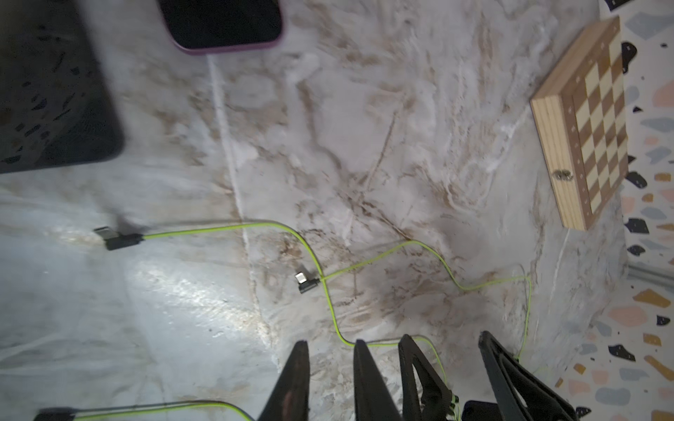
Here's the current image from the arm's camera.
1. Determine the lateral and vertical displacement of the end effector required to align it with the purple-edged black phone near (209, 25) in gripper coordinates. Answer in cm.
Left: 7.5 centimeters, up: 12.2 centimeters.
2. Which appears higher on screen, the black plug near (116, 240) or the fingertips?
The black plug near (116, 240).
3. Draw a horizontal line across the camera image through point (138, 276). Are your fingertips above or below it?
Below.
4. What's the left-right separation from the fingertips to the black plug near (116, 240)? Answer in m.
Left: 0.136 meters.
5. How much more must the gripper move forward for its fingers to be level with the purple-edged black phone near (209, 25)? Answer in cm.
Around 11.5 centimeters.
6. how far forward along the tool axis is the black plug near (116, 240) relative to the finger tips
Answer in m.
Around 0.065 meters.
